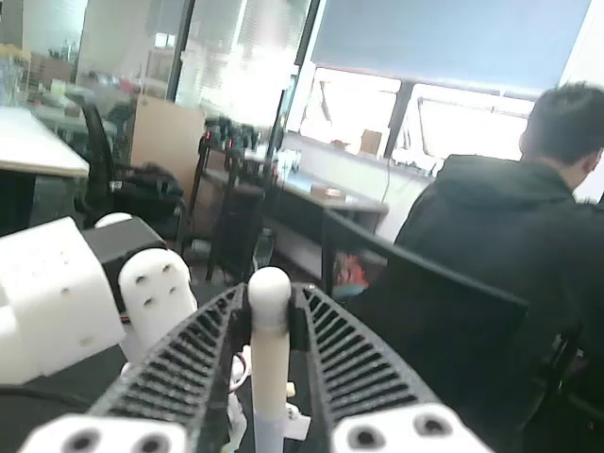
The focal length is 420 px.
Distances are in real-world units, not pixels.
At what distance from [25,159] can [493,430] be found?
60.81 inches

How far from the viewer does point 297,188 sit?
2492 millimetres

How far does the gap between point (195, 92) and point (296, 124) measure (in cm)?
80.6

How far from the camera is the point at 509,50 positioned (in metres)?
2.41

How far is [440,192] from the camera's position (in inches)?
40.70

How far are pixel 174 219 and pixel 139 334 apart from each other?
6.560ft

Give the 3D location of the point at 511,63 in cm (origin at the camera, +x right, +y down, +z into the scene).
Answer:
(113.3, -92.0, 240.8)

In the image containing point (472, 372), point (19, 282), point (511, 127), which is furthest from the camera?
point (511, 127)

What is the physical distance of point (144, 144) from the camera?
2.51 m

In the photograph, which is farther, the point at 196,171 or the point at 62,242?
the point at 196,171

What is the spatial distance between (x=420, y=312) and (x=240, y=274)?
6.004 feet

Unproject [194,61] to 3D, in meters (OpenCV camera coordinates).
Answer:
(-0.862, -1.235, 3.193)

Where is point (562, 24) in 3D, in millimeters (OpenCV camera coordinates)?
(1328, -1069, 2240)

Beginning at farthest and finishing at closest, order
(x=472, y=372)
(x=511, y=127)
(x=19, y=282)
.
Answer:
(x=511, y=127) > (x=472, y=372) > (x=19, y=282)

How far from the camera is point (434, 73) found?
2696 mm

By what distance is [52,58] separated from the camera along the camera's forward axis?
2.79 metres

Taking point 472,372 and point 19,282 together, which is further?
point 472,372

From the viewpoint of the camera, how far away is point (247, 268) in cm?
254.9

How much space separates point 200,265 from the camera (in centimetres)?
265.9

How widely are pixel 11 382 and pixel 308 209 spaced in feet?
8.17

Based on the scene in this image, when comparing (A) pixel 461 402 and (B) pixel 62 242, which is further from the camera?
(A) pixel 461 402

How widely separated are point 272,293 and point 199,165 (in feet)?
8.73

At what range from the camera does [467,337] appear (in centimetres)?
83.7
